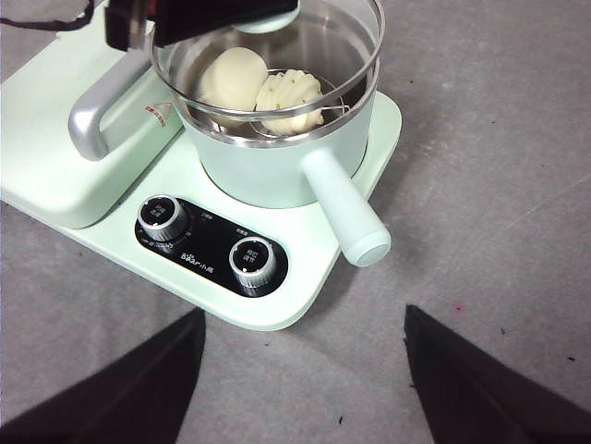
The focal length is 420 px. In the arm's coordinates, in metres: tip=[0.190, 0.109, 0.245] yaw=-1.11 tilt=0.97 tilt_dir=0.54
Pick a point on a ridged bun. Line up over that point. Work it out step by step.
Ridged bun: pixel (294, 92)
Spot straight below the gripper: (334, 433)
Offset right in the image: about -0.019 m
Offset up in the image: about 0.219 m
Image right, in the arm's axes = (cos(yaw), sin(yaw)) = (cos(-1.11), sin(-1.11)) = (0.445, -0.896)
Image up, in the arm's axes = (-sin(yaw), cos(yaw)) = (0.896, 0.445)
Move = offset right * image right + offset up * image up = -0.019 * (0.445, -0.896) + 0.219 * (0.896, 0.445) = (0.188, 0.114) m
New position = tip + move = (0.190, 0.109) + (0.188, 0.114) = (0.378, 0.223) m
Length of the move = sqrt(0.188^2 + 0.114^2) = 0.220 m
Lined up already (within 0.02 m)? 0.220 >= 0.02, so no
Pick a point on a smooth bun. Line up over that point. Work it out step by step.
Smooth bun: pixel (231, 79)
Spot straight below the gripper: (334, 433)
Offset right in the image: about -0.068 m
Offset up in the image: about 0.230 m
Image right, in the arm's axes = (cos(yaw), sin(yaw)) = (cos(-1.11), sin(-1.11)) = (0.445, -0.896)
Image up, in the arm's axes = (-sin(yaw), cos(yaw)) = (0.896, 0.445)
Move = offset right * image right + offset up * image up = -0.068 * (0.445, -0.896) + 0.230 * (0.896, 0.445) = (0.176, 0.163) m
New position = tip + move = (0.190, 0.109) + (0.176, 0.163) = (0.366, 0.272) m
Length of the move = sqrt(0.176^2 + 0.163^2) = 0.240 m
Lined up already (within 0.02 m)? 0.240 >= 0.02, so no
